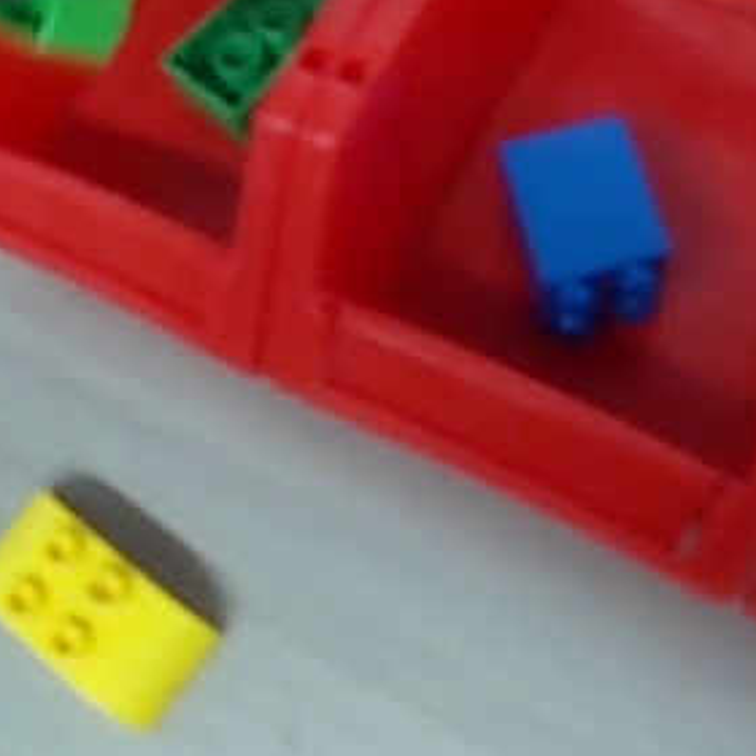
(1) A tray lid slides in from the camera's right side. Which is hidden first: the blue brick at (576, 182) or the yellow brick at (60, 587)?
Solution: the blue brick
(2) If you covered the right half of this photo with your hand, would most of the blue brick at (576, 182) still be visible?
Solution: no
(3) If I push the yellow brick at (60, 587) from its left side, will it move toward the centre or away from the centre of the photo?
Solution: toward the centre
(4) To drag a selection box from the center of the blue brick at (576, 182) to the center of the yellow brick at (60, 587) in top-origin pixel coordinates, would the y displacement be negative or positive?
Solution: positive
